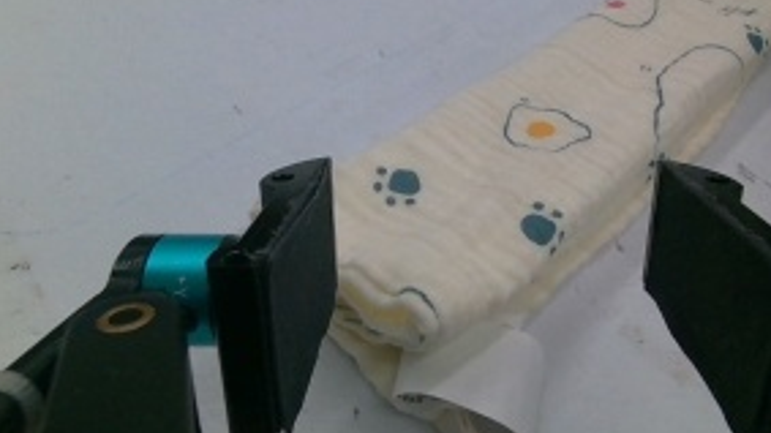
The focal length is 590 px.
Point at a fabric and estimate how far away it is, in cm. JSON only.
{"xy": [486, 200], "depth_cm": 17.7}
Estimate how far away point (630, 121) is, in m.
0.21
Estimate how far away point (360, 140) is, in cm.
22.1
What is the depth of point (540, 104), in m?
0.22
